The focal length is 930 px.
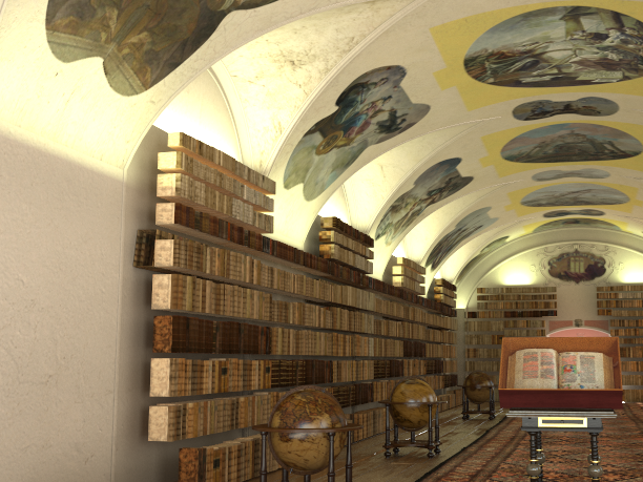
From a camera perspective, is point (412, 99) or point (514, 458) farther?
point (412, 99)

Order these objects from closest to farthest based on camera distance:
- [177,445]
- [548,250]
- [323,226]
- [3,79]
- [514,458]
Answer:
[3,79] < [177,445] < [514,458] < [323,226] < [548,250]

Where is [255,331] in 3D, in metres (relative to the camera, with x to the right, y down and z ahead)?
(-1.06, 1.46, 15.28)

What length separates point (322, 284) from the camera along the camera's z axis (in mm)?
19089

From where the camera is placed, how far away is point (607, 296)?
126ft

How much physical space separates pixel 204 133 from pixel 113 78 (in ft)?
12.7

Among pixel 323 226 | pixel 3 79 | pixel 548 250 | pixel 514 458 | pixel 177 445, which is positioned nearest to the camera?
pixel 3 79

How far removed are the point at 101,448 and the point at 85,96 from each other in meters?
4.25

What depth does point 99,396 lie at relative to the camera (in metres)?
11.6

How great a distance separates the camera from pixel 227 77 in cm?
1572

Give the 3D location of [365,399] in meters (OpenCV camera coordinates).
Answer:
(1.06, 3.81, 22.45)

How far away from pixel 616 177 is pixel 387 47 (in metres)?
15.3

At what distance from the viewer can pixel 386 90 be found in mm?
17403

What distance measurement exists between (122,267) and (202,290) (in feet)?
4.74

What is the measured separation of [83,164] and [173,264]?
1.90 metres

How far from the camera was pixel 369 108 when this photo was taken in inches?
701

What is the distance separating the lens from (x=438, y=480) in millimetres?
13316

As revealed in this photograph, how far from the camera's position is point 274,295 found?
18.0 metres

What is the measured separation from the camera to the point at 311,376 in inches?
715

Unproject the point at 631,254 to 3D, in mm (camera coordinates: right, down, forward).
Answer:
(13279, 591, 39050)

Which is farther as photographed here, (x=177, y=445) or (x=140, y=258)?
(x=177, y=445)

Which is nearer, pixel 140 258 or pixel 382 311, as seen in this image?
pixel 140 258

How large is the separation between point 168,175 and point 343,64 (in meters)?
4.19
